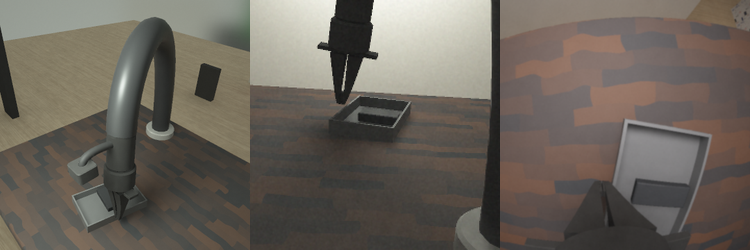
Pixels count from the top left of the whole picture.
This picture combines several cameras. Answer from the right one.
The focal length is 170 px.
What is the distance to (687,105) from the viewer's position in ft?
0.59

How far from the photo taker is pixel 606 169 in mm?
178

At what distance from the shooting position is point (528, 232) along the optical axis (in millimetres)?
178

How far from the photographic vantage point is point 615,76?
0.17m

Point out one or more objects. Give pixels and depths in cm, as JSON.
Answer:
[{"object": "tray", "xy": [660, 165], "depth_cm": 17.9}, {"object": "block", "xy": [659, 193], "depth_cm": 16.8}]

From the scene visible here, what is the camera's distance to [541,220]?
0.18 m

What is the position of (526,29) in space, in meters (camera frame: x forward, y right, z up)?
(0.612, -0.435, 0.450)

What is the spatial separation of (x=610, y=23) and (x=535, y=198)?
0.22 metres

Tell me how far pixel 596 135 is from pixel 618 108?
0.118ft

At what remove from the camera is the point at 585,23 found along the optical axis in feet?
0.54

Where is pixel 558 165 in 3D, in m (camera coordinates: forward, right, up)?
(0.174, -0.071, -0.045)

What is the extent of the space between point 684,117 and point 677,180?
7.0cm

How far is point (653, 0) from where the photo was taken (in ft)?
1.77

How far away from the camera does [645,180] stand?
173 millimetres
